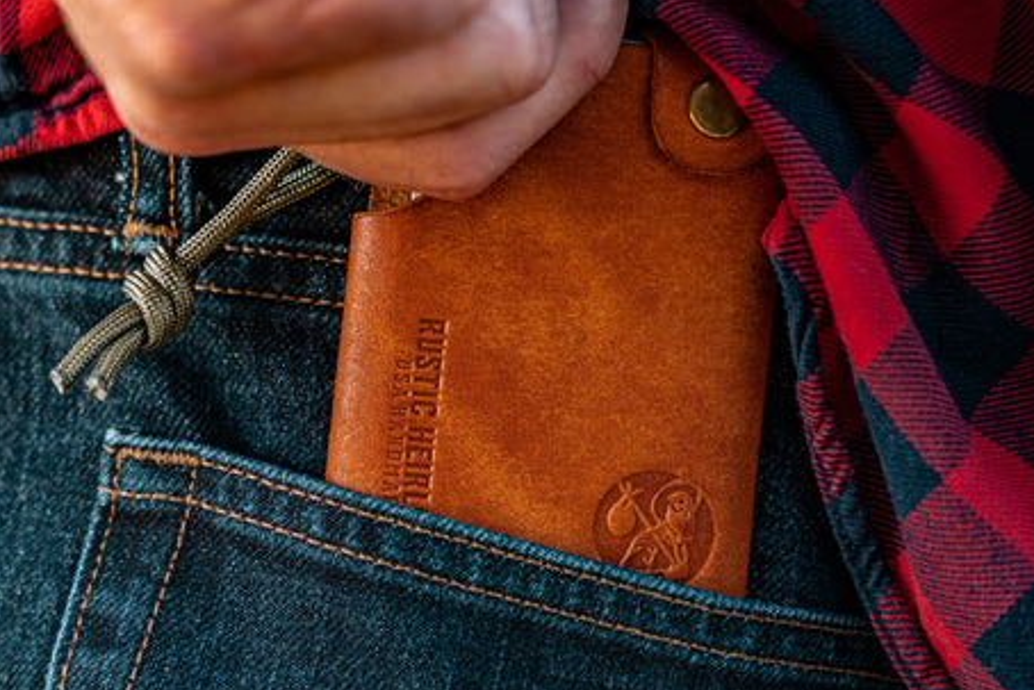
the brown leather wallet @ (577,335) width estimate (millimeters) = 83
lens-to-brown leather wallet @ (577,335) distance (millimeters) = 358
